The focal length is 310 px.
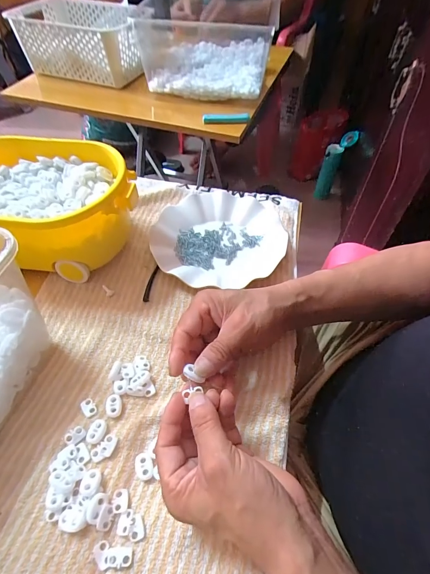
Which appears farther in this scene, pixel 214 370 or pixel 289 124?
pixel 289 124

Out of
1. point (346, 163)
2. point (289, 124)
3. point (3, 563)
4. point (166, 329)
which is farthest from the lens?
point (289, 124)

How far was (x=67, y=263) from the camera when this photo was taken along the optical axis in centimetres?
38.3

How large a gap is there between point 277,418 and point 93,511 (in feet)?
0.59

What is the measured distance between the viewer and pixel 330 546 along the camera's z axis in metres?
0.20

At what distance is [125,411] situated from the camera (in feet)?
1.00

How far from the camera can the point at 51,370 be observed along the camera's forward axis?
12.98 inches

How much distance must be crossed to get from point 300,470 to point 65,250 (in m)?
0.37

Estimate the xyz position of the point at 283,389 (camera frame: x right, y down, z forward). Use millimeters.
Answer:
(71, 107, 315)

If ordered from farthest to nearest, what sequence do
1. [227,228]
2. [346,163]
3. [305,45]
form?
[305,45] → [346,163] → [227,228]

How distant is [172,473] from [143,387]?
0.342ft

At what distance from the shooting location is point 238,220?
1.570ft

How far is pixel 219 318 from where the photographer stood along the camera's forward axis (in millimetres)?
296

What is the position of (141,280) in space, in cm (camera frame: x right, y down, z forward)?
(-9.6, -0.7, 40.7)

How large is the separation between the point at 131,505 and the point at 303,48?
6.578ft

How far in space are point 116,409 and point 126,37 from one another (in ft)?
2.61

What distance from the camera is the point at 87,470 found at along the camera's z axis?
26.5 cm

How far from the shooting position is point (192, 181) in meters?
1.33

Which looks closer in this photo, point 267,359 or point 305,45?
point 267,359

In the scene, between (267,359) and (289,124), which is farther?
(289,124)

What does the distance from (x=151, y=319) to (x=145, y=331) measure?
1.9cm

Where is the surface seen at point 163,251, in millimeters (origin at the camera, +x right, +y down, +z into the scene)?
(-69, -46, 421)

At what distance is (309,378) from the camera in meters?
0.38
